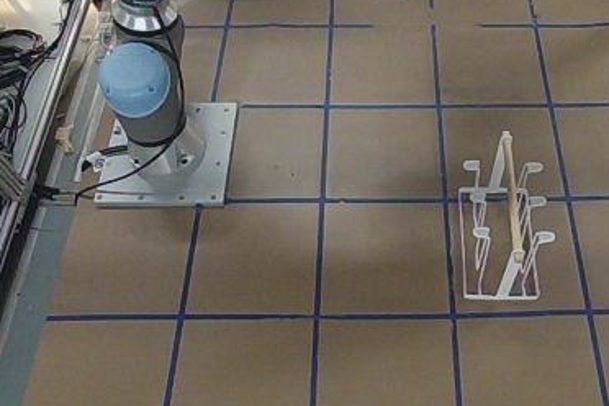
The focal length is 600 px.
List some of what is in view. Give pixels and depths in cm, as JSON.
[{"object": "white wire cup rack", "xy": [500, 241], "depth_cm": 113.2}]
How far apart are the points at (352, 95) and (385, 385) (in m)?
0.639
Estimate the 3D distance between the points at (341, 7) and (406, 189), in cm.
54.6
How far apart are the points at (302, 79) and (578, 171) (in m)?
0.630
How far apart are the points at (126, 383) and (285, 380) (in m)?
0.265
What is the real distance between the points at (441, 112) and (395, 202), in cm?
24.8
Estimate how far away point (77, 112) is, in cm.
232.2
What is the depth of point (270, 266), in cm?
111.4
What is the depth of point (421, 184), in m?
1.198
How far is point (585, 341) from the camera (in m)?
1.037
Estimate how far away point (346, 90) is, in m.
1.320
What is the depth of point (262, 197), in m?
1.187
